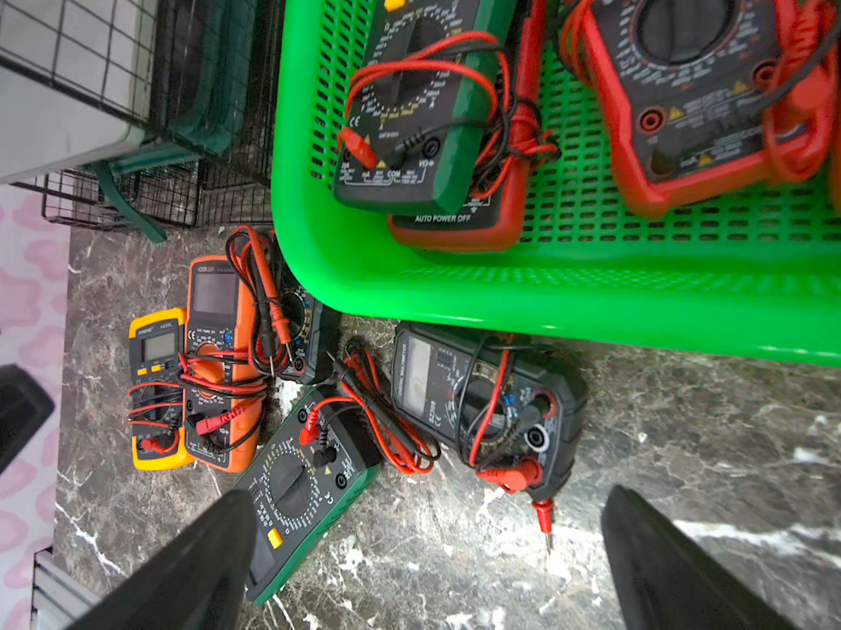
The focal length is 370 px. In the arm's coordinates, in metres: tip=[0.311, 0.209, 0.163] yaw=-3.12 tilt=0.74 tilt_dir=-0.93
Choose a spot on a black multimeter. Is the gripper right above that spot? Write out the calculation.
Black multimeter: pixel (532, 431)
Going straight down, the gripper lands at: (520, 438)
Error right in the image ≈ 0.002 m
Error up in the image ≈ 0.001 m
Image right, in the arm's axes = (cos(yaw), sin(yaw)) = (cos(-3.12), sin(-3.12)) = (-1.000, -0.022)
Image up, in the arm's axes = (-sin(yaw), cos(yaw)) = (0.022, -1.000)
Move = error right × image right + error up × image up = 0.002 × (-1.000, -0.022) + 0.001 × (0.022, -1.000) = (-0.002, -0.001) m
New position = tip + move = (0.311, 0.209) + (-0.002, -0.001) = (0.309, 0.208) m
Length of the move = √((-0.002)² + (-0.001)²) = 0.002 m
Lined up (within 0.02 m)? 0.002 < 0.02, so yes
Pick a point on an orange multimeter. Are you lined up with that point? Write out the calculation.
Orange multimeter: pixel (224, 383)
Going straight down, the gripper lands at: (520, 438)
Error right in the image ≈ -0.243 m
Error up in the image ≈ 0.012 m
Image right, in the arm's axes = (cos(yaw), sin(yaw)) = (cos(-3.12), sin(-3.12)) = (-1.000, -0.022)
Image up, in the arm's axes = (-sin(yaw), cos(yaw)) = (0.022, -1.000)
Move = error right × image right + error up × image up = -0.243 × (-1.000, -0.022) + 0.012 × (0.022, -1.000) = (0.243, -0.007) m
New position = tip + move = (0.311, 0.209) + (0.243, -0.007) = (0.554, 0.202) m
Length of the move = √(0.243² + (-0.007)²) = 0.243 m
Lined up (within 0.02 m)? 0.243 ≥ 0.02, so no
